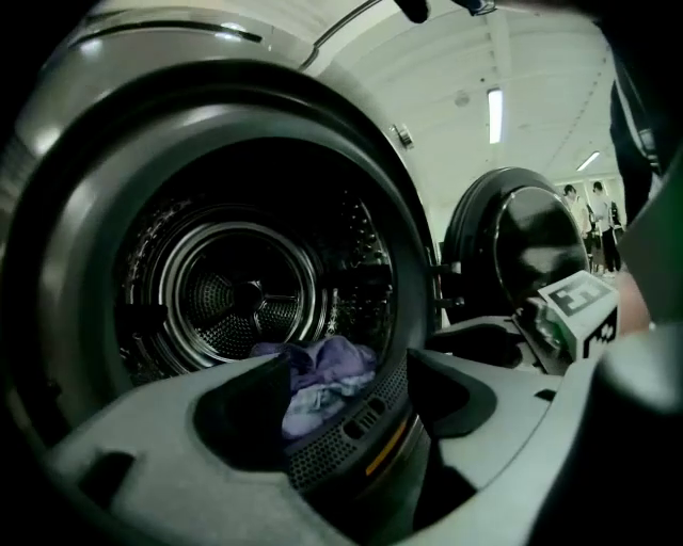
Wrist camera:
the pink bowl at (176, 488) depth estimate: no pink bowl in view
